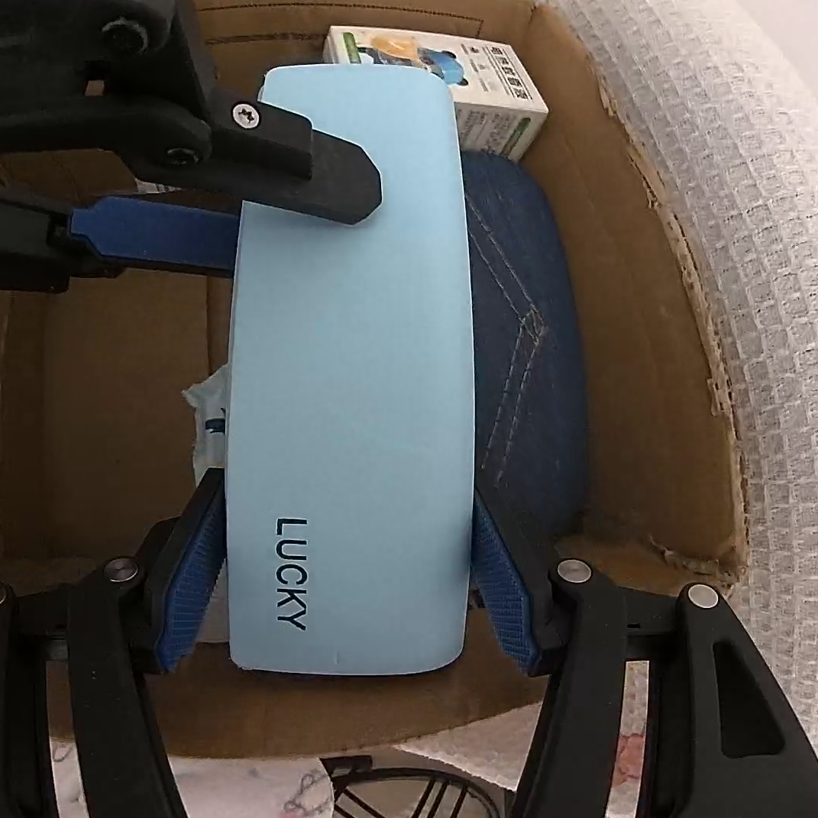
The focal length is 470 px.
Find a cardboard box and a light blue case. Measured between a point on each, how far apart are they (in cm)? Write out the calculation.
Cardboard box: at (499, 105), depth ≈ 16.0 cm
Light blue case: at (350, 430), depth ≈ 10.2 cm
Difference across the image ≈ 12.8 cm
Depth difference = 16.0 − 10.2 = 5.8 cm
Total distance = √(difference across the image² + depth difference²) = √(12.8² + 5.8²) = 14.1 cm
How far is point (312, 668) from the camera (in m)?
0.093
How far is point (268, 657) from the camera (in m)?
0.095
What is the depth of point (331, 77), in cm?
12.3
